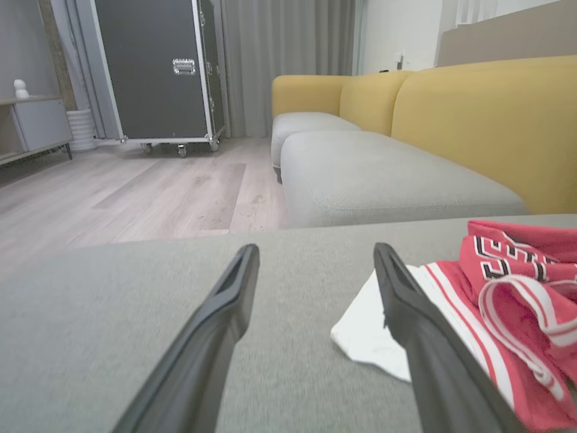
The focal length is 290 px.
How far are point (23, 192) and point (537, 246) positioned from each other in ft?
7.874

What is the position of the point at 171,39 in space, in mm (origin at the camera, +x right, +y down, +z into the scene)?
(-845, -1289, 2238)

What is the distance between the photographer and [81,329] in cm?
27.0

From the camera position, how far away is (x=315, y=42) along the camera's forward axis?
10.871 ft

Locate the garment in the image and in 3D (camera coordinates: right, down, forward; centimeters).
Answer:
[530,295], at (16.8, 5.5, 18.5)

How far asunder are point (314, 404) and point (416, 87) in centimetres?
151.3

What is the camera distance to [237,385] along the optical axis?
20.6cm

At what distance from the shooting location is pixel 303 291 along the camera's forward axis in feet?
0.972

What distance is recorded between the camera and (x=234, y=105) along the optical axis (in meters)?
3.496

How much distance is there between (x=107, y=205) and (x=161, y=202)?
26.9cm

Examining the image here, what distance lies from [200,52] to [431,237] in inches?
95.38

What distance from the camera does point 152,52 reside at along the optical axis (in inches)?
88.98

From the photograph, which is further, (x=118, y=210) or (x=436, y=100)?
(x=118, y=210)

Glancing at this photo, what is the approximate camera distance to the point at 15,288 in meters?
0.348

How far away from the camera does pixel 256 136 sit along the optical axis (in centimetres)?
361.5

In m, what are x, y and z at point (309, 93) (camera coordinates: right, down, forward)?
(0.197, -1.104, 2.678)

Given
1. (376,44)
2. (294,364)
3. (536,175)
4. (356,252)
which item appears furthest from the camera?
(376,44)

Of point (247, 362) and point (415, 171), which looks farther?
point (415, 171)
